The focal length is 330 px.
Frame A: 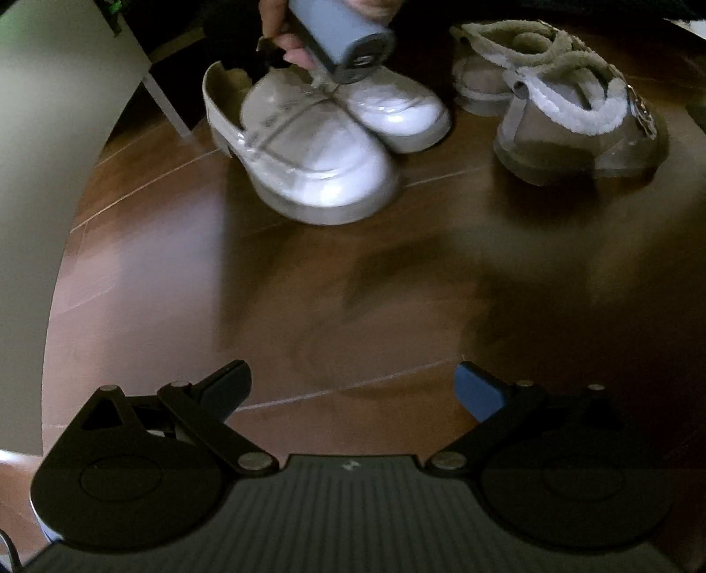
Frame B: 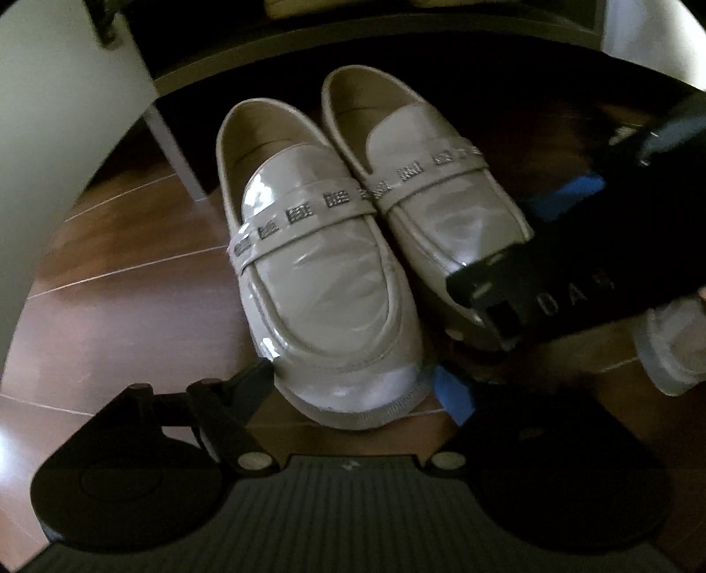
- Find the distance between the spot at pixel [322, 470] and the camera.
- 58 mm
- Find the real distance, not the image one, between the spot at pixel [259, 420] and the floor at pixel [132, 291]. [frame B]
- 188 mm
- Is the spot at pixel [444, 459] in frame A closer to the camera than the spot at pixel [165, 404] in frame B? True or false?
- True
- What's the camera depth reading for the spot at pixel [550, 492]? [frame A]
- 44 mm
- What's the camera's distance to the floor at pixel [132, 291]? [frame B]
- 263 mm
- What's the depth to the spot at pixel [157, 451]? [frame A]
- 57 mm
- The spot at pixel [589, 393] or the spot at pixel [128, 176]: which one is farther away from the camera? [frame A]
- The spot at pixel [128, 176]
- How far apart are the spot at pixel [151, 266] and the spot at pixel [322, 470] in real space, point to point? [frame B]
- 293 mm
